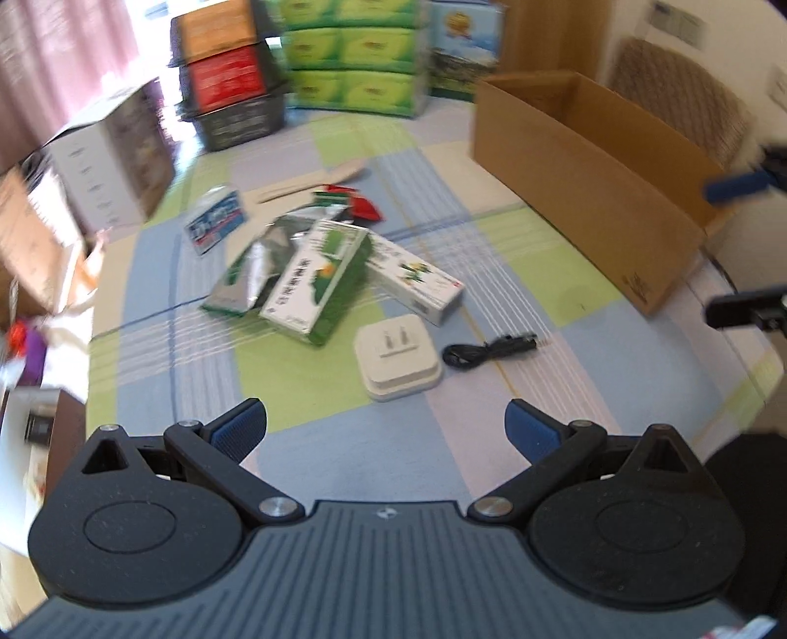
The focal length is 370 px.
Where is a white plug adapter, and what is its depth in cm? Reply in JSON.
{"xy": [397, 358], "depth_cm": 28.6}
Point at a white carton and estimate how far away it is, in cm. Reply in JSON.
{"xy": [108, 153], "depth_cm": 34.0}
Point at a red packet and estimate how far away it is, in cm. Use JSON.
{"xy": [362, 202], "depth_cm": 41.0}
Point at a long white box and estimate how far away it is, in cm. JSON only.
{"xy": [418, 278], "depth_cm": 33.8}
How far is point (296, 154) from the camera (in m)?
0.521
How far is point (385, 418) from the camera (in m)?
0.286
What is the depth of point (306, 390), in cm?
30.3
